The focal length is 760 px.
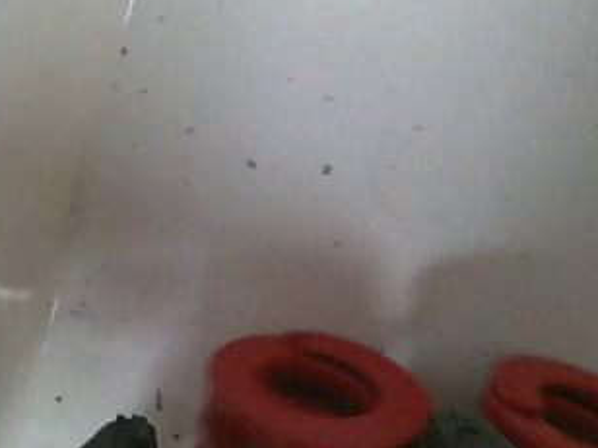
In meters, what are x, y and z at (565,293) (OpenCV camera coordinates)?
(0.040, 0.010, 0.113)

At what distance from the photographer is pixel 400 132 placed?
109 mm

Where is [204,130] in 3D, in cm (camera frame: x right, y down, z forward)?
(-1.4, -1.4, 11.1)

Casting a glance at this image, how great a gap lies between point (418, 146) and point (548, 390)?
4.0 cm

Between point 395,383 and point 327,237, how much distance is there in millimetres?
23

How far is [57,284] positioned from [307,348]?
4.1 centimetres

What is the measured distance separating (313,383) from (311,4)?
0.054m

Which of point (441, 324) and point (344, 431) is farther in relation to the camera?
point (441, 324)

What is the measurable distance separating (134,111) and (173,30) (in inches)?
0.52

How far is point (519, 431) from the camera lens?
3.78 inches

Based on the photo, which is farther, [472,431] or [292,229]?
[292,229]

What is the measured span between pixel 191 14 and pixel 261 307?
4.5cm

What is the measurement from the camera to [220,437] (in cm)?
9.5

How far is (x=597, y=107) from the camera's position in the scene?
106 mm

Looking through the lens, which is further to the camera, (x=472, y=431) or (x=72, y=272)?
(x=72, y=272)

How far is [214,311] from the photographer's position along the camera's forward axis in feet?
0.387

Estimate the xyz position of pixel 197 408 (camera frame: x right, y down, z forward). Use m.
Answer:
(-0.016, 0.030, 0.122)

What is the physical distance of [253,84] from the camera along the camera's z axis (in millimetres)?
109

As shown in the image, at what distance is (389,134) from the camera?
10.9 cm

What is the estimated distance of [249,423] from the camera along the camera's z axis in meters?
0.092

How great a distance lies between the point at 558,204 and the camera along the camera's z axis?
0.110 metres
